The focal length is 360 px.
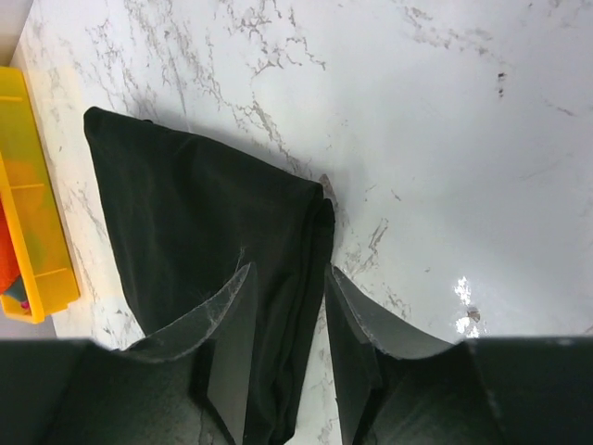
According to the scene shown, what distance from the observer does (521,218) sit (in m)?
0.140

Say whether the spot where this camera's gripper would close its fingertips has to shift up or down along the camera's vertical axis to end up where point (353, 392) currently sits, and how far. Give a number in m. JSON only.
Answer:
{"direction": "down", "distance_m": 0.019}

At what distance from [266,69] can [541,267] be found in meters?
0.172

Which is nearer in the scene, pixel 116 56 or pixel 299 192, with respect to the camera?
pixel 299 192

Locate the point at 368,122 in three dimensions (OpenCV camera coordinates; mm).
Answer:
(36, -49, 176)

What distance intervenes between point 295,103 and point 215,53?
3.10 inches

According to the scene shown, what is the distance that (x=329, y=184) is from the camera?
0.198 meters

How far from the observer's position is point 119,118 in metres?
0.281

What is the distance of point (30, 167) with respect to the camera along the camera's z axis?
502mm

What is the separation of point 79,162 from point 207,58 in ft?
0.923

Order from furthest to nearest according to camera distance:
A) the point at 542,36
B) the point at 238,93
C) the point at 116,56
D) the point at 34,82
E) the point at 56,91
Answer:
the point at 34,82, the point at 56,91, the point at 116,56, the point at 238,93, the point at 542,36

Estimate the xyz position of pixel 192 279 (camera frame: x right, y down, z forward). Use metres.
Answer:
(-0.075, 0.041, 0.265)

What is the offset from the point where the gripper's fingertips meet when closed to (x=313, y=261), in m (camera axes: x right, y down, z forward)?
(0.013, 0.001, 0.057)

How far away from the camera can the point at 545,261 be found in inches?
5.41

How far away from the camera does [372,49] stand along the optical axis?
0.168 metres

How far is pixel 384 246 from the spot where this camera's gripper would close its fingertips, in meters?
0.059

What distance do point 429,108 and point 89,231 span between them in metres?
0.442

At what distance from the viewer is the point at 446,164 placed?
0.155m

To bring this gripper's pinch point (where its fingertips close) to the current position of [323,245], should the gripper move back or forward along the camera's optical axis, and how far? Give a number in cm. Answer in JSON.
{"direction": "forward", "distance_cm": 5.1}

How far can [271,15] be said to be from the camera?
0.666ft

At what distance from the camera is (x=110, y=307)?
1.496ft

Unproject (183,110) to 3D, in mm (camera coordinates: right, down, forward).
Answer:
(-84, -85, 274)

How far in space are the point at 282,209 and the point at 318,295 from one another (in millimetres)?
56

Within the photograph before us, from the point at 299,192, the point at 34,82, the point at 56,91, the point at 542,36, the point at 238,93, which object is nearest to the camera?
the point at 542,36

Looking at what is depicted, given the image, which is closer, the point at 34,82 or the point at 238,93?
the point at 238,93

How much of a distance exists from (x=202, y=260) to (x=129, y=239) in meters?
0.094

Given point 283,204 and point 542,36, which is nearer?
point 542,36
